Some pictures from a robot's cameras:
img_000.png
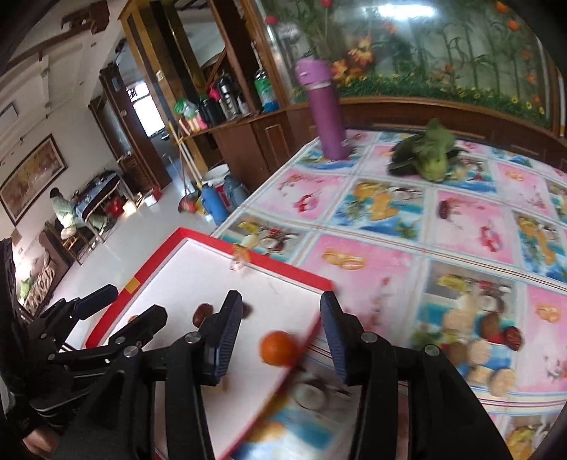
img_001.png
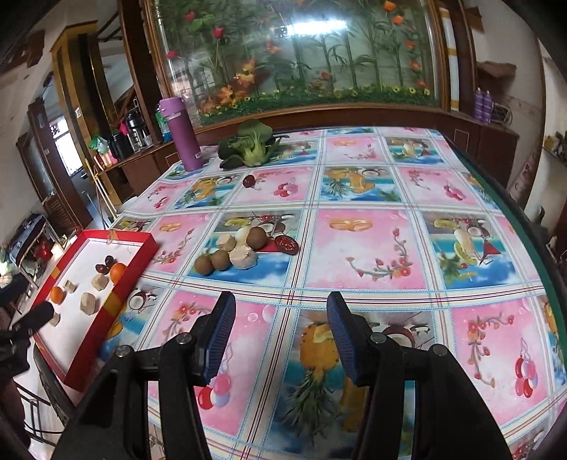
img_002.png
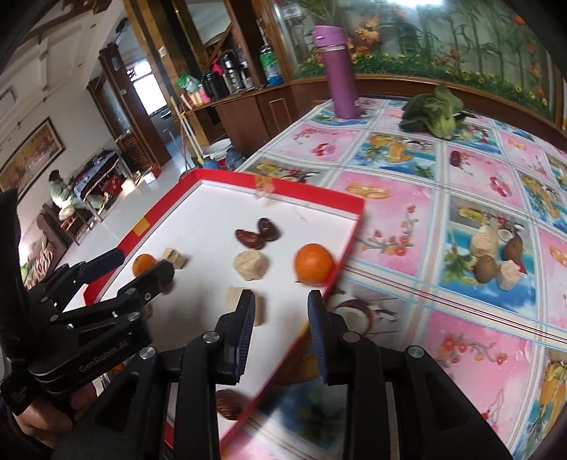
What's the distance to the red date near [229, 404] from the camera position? The depth of the red date near [229, 404] is 12.1 centimeters.
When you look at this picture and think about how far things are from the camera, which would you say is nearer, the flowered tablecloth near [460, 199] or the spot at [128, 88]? Looking at the flowered tablecloth near [460, 199] and the spot at [128, 88], what sits nearer the lens is the flowered tablecloth near [460, 199].
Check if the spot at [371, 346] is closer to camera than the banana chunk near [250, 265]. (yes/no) Yes
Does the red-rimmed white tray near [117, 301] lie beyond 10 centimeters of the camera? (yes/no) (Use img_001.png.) Yes
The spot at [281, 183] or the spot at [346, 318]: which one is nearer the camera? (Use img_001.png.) Between the spot at [281, 183] and the spot at [346, 318], the lens is nearest to the spot at [346, 318].
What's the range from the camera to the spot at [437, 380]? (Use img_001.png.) The camera sees the spot at [437, 380] at a depth of 4.7 centimeters.
